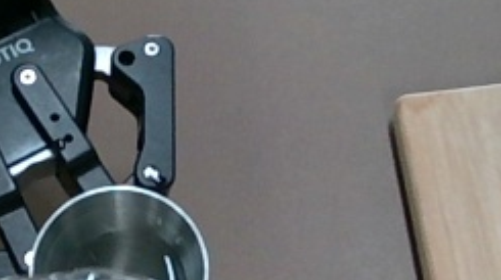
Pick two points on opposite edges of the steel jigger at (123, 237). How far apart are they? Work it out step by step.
True size ≈ 4.3 cm
Opposite edges: (44, 223), (207, 252)
Size in the image = √((207 − 44)² + (252 − 223)²) = 166 px
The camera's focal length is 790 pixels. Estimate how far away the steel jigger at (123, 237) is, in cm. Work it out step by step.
Depth = focal length × true size ÷ size in the image = 790 × 4.3 ÷ 166 = 20.5 cm
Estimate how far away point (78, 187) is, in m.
0.216
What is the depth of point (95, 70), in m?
0.241
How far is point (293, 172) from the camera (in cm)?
36.0
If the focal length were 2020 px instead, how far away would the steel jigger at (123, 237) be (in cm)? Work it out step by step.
Depth = focal length × true size ÷ size in the image = 2020 × 4.3 ÷ 166 = 52.3 cm
